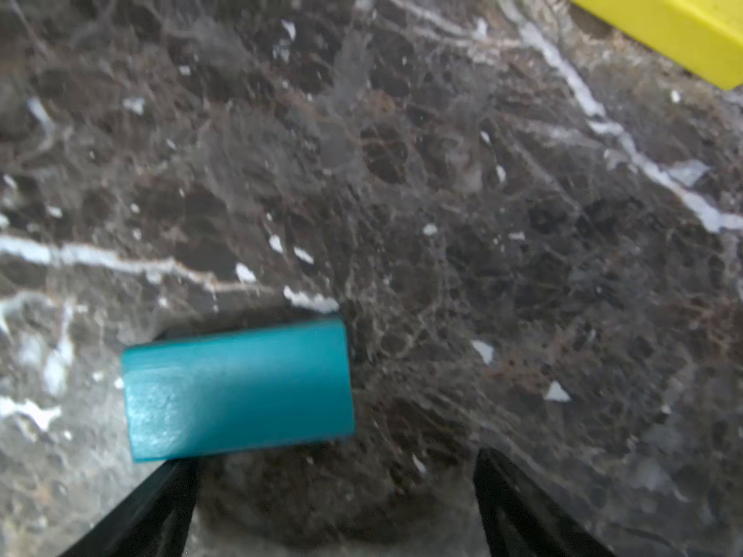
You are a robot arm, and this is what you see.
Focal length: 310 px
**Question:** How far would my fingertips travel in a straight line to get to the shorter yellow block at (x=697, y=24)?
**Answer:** around 16.5 centimetres

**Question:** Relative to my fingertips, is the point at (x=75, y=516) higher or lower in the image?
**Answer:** lower

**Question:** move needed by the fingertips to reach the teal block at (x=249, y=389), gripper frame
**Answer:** left: 2.3 centimetres, up: 2.7 centimetres and forward: 0.1 centimetres

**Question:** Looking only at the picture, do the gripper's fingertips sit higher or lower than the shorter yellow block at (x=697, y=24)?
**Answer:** lower

